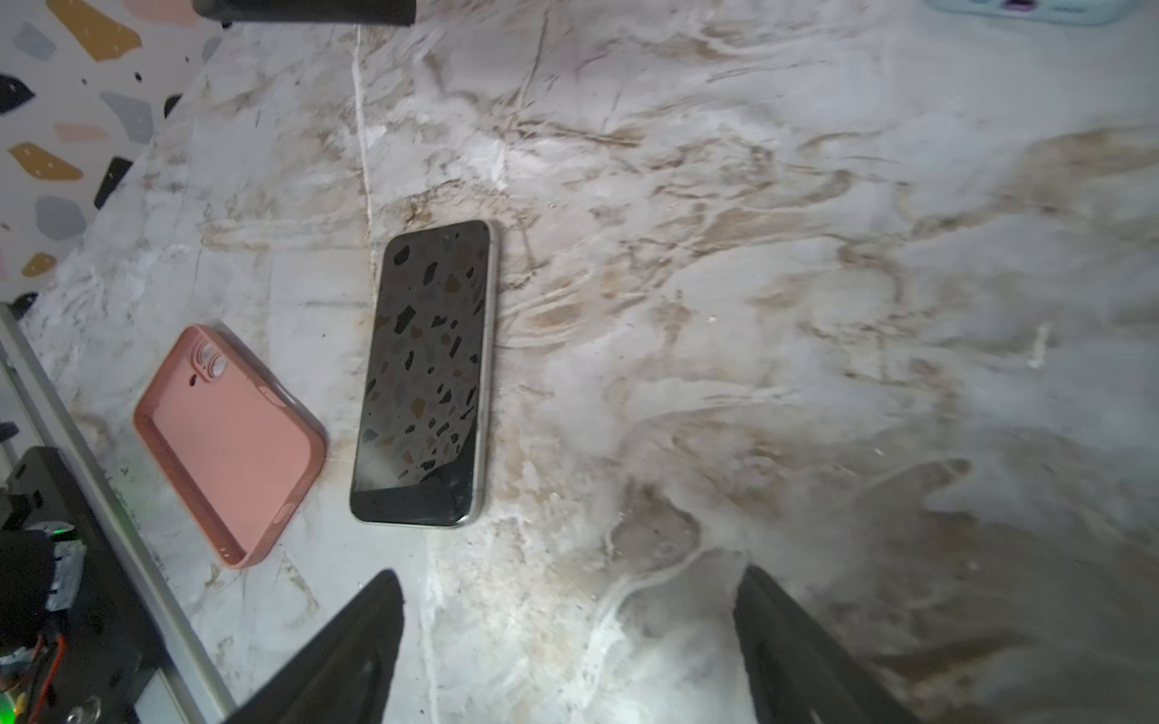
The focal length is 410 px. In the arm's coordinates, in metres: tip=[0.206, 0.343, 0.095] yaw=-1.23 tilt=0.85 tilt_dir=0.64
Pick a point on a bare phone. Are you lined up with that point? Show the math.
Bare phone: at (425, 376)
Going straight down, the gripper lands at: (629, 556)
Gap right in the picture ≈ -0.097 m
Gap up in the picture ≈ 0.077 m
Picture right, in the arm's axes = (cos(yaw), sin(yaw)) = (cos(-1.23), sin(-1.23)) = (0.334, -0.942)
Picture up, in the arm's axes = (-sin(yaw), cos(yaw)) = (0.942, 0.334)
Move = gap right × picture right + gap up × picture up = -0.097 × (0.334, -0.942) + 0.077 × (0.942, 0.334) = (0.040, 0.117) m
Goal = tip + move = (0.206, 0.343) + (0.040, 0.117) = (0.246, 0.460) m
Length of the move = √(0.040² + 0.117²) = 0.124 m
Lined up (within 0.02 m)? 0.124 ≥ 0.02, so no
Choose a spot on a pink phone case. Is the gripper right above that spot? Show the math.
Pink phone case: at (229, 438)
Going straight down, the gripper lands at: (629, 556)
Gap right in the picture ≈ -0.232 m
Gap up in the picture ≈ 0.055 m
Picture right, in the arm's axes = (cos(yaw), sin(yaw)) = (cos(-1.23), sin(-1.23)) = (0.334, -0.942)
Picture up, in the arm's axes = (-sin(yaw), cos(yaw)) = (0.942, 0.334)
Move = gap right × picture right + gap up × picture up = -0.232 × (0.334, -0.942) + 0.055 × (0.942, 0.334) = (-0.026, 0.237) m
Goal = tip + move = (0.206, 0.343) + (-0.026, 0.237) = (0.180, 0.580) m
Length of the move = √((-0.026)² + 0.237²) = 0.238 m
Lined up (within 0.02 m)? 0.238 ≥ 0.02, so no
